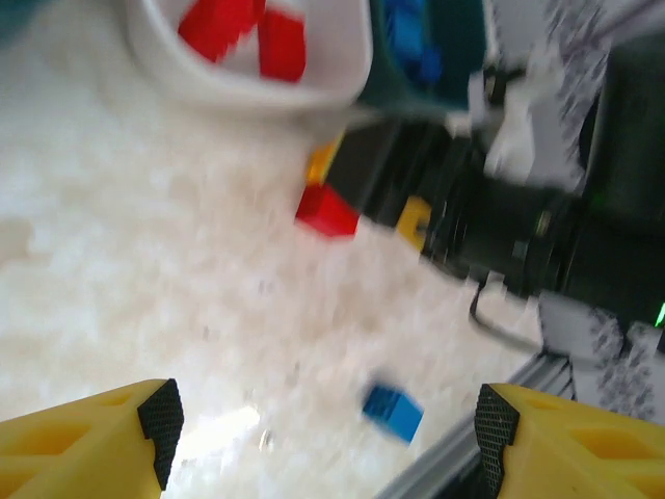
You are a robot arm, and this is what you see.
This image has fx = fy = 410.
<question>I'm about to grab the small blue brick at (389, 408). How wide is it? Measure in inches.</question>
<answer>That'd be about 1.3 inches.</answer>
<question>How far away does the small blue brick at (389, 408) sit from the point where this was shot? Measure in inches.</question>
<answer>The small blue brick at (389, 408) sits about 13.7 inches away.</answer>
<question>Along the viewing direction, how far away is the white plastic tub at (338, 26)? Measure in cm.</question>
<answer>Roughly 31.3 centimeters from the viewpoint.</answer>
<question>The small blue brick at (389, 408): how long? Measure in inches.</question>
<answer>I make the small blue brick at (389, 408) about 2.0 inches.</answer>
